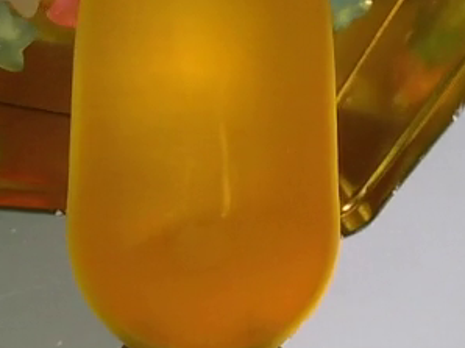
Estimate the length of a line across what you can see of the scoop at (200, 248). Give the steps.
True size: about 5.7 cm
Edge pixels: (69, 248), (336, 248)
Size in pixels = 336 - 69 = 267 px
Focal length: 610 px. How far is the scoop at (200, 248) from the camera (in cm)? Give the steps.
Depth = focal length * true size / size in pixels = 610 * 5.7 / 267 = 13.0 cm
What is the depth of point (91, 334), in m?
0.465
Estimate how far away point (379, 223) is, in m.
0.525
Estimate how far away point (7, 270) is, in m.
0.336
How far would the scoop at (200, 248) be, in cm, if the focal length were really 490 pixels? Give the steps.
Depth = focal length * true size / size in pixels = 490 * 5.7 / 267 = 10.5 cm
